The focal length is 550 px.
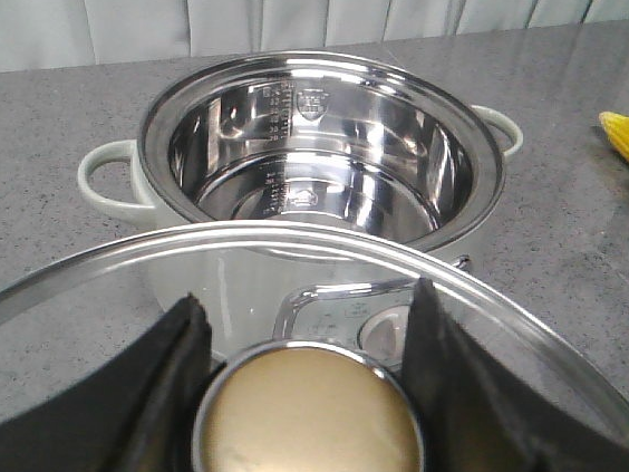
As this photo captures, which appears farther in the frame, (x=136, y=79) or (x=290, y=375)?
(x=136, y=79)

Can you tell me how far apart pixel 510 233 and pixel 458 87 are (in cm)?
28.4

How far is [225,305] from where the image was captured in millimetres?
227

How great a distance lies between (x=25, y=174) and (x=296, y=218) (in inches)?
10.18

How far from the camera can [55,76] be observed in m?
0.645

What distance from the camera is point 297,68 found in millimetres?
437

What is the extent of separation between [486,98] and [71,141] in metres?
0.494

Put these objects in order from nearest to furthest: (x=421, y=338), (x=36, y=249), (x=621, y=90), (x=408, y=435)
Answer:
(x=408, y=435), (x=421, y=338), (x=36, y=249), (x=621, y=90)

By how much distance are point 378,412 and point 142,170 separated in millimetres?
264

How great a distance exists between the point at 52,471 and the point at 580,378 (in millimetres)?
143

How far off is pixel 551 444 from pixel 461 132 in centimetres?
33.9

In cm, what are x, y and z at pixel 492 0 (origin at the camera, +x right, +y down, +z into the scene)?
(27.0, -35.8, 82.4)

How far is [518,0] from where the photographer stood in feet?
2.767

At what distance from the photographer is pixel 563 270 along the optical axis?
1.564ft

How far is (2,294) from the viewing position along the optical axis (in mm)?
164

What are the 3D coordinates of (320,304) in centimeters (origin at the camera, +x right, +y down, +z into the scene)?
(0.3, 2.8, 22.6)

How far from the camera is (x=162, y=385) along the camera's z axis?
0.090m

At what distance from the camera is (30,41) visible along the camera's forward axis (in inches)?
24.80

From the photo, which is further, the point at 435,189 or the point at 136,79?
the point at 136,79

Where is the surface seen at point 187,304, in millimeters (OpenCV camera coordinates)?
(-26, 14, 113)

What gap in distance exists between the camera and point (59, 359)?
375 mm

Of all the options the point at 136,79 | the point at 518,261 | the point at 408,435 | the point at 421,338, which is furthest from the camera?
the point at 136,79

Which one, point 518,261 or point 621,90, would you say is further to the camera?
point 621,90
